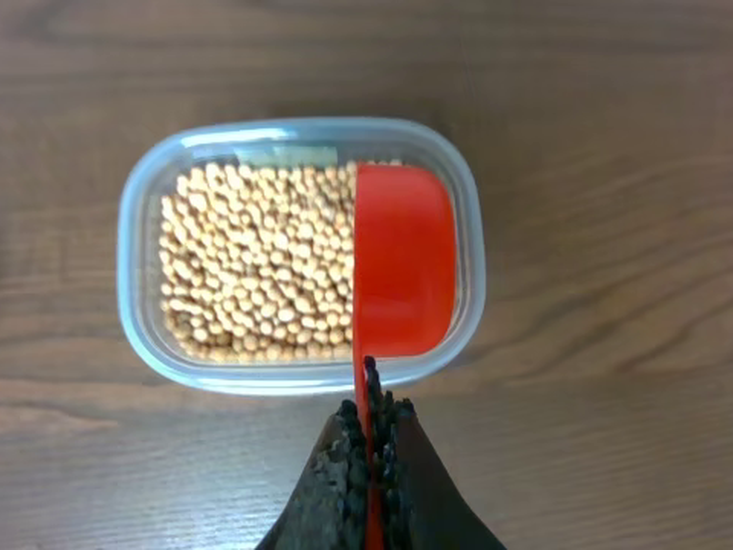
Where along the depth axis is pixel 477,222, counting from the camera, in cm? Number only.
22.4
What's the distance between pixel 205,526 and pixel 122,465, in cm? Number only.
5.7
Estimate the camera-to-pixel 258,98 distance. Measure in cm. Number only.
30.1
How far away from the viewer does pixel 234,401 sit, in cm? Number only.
27.8
